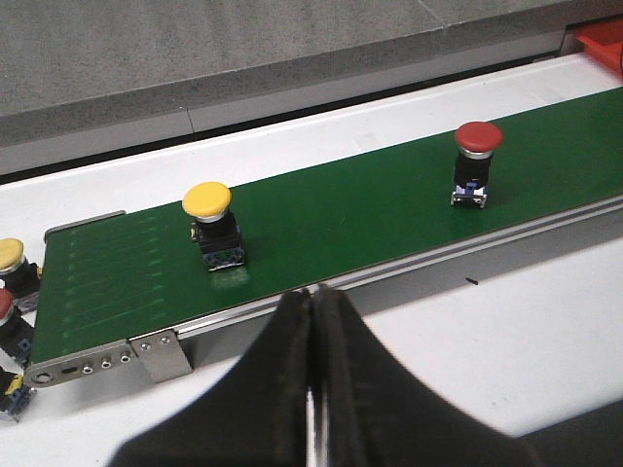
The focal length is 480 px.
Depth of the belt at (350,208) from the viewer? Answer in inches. 18.0in
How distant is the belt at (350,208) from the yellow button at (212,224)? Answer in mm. 141mm
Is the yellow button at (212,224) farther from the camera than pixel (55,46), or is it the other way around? pixel (55,46)
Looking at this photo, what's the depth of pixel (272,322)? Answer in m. 0.099m
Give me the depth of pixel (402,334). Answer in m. 0.438m
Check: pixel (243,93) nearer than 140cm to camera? yes
